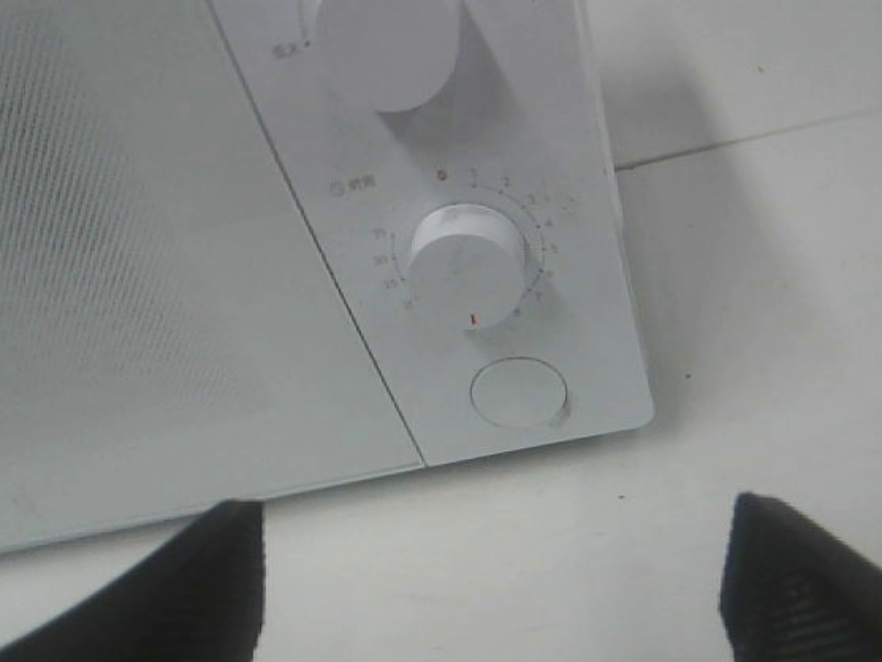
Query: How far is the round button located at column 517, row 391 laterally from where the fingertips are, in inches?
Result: 0.5 inches right
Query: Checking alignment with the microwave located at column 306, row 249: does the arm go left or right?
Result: left
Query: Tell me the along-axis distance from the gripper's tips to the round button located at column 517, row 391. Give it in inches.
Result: 6.4 inches
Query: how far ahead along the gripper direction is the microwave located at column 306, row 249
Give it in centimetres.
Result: 14.8 centimetres
